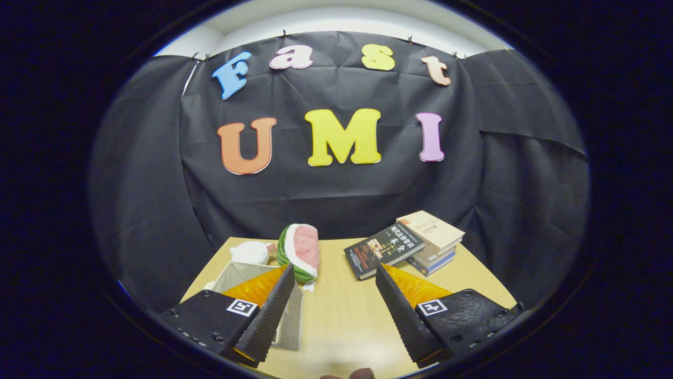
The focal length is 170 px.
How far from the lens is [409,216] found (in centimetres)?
71.4

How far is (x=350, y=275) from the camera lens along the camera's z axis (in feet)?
1.782

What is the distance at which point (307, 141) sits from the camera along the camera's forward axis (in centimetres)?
76.2

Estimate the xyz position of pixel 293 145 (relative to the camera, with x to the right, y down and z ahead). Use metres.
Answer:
(-0.228, -0.259, 0.760)

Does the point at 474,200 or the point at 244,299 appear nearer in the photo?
the point at 244,299

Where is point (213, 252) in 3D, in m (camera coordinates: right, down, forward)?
(-0.875, 0.477, 0.834)

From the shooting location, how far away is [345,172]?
0.812 m

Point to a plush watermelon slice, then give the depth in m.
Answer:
(301, 252), 0.516 m

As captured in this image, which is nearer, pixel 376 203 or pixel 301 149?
pixel 301 149

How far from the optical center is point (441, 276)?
1.503 ft

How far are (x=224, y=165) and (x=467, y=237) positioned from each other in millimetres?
1646

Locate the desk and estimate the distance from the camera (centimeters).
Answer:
[342, 316], 35.6 centimeters

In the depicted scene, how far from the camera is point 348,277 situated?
1.760 ft

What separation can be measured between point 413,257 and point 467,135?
35.24 inches

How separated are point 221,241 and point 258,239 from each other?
1.167ft

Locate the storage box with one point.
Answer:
(247, 276)

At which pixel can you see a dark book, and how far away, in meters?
[384,249], 0.566 meters

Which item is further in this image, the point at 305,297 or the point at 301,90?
the point at 301,90

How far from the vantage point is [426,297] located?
3.12 inches

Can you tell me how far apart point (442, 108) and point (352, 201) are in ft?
2.717

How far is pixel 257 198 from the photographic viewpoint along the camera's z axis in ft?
2.629
